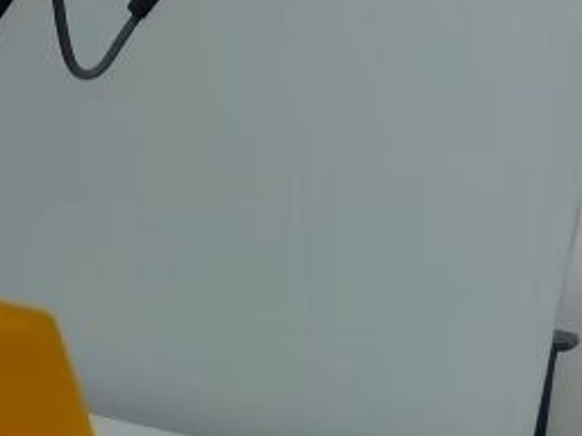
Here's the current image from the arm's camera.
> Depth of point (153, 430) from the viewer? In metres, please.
0.904
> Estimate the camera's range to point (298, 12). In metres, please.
0.903
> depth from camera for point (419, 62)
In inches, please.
35.1
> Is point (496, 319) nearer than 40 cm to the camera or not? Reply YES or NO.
NO
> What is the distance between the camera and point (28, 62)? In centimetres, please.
93.9
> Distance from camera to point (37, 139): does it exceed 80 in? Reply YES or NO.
NO
